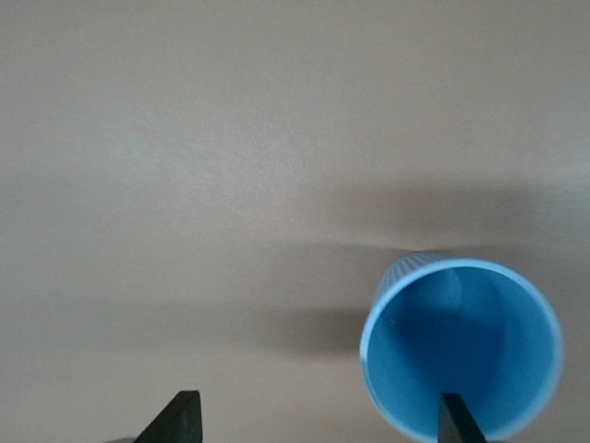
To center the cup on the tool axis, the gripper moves 8.5 cm right and 1.3 cm up.
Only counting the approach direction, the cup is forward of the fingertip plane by 9.8 cm.
